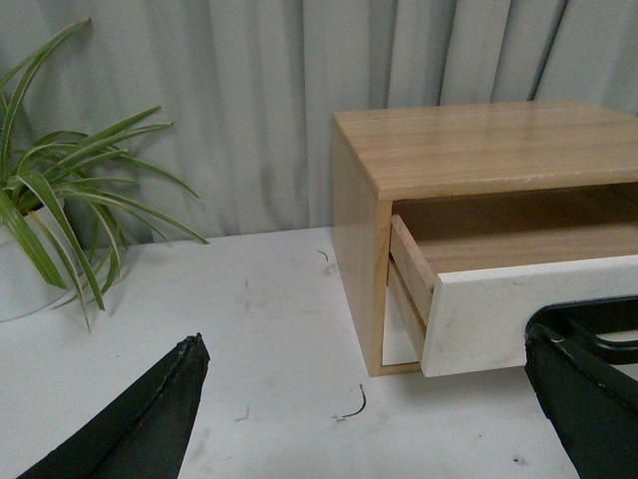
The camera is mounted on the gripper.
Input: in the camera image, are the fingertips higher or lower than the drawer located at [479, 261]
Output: lower
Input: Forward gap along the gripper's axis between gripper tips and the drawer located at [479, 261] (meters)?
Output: 0.229m
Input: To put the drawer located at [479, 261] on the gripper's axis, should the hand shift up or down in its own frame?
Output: down
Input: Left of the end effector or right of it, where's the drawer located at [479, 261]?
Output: right
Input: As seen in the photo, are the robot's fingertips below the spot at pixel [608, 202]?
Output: yes
